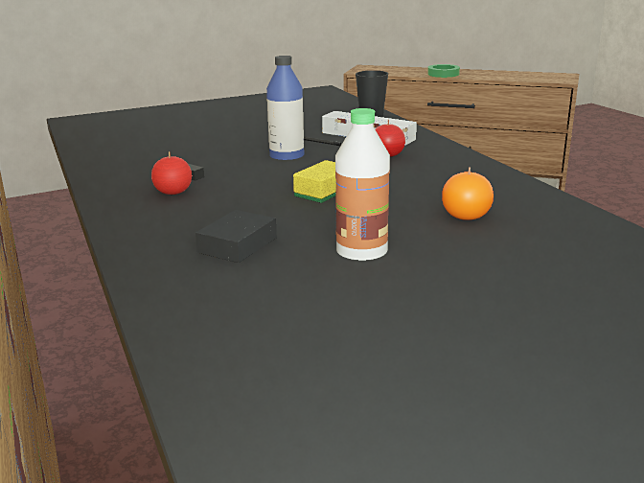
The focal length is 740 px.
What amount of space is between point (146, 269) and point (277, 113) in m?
0.486

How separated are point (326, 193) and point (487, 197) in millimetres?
250

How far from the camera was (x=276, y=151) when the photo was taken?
135.5 centimetres

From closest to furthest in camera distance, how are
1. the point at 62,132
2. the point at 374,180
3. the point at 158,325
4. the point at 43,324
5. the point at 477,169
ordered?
the point at 158,325
the point at 374,180
the point at 477,169
the point at 62,132
the point at 43,324

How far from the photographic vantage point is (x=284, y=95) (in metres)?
1.307

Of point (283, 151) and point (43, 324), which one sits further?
point (43, 324)

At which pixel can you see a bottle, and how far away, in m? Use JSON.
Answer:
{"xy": [362, 191], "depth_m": 0.922}

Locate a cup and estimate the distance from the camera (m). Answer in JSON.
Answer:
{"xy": [372, 90], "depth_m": 1.541}

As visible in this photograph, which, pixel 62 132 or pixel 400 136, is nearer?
pixel 400 136

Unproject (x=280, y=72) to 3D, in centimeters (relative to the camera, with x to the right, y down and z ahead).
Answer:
(-7.4, -30.1, 130.7)

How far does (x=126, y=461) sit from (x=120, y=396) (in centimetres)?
29.0

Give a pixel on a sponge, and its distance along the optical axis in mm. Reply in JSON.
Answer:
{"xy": [316, 182], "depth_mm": 1141}

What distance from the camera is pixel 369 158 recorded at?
909 mm

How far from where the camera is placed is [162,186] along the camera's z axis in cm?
116.8

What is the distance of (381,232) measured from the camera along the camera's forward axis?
37.63 inches

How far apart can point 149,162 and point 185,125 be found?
0.262m

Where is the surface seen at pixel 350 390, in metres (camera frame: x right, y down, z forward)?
(0.027, 0.141, 0.700)

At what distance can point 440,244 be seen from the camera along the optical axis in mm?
1001

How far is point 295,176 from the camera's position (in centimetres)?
116.3

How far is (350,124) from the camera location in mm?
1469
